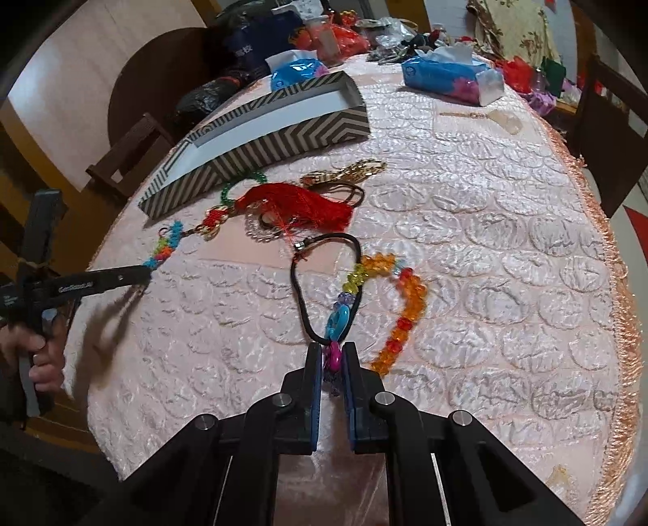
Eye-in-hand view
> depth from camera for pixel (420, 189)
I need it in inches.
roughly 6.6 inches
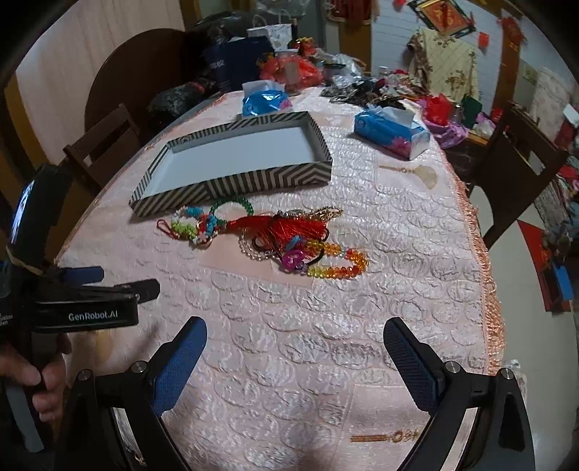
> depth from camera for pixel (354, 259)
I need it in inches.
roughly 9.2 inches
